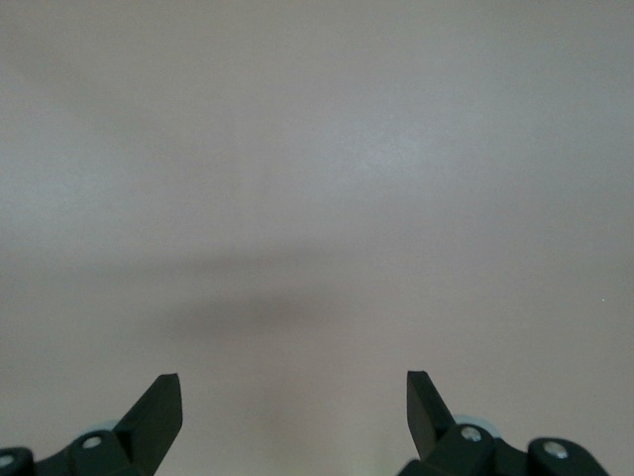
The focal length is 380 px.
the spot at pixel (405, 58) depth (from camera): 23 inches
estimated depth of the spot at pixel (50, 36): 23 inches
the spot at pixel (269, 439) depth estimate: 26 inches
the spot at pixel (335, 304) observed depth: 25 inches
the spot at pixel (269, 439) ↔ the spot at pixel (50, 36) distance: 29 inches
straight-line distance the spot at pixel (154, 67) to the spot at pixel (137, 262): 12 inches
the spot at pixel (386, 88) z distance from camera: 23 inches
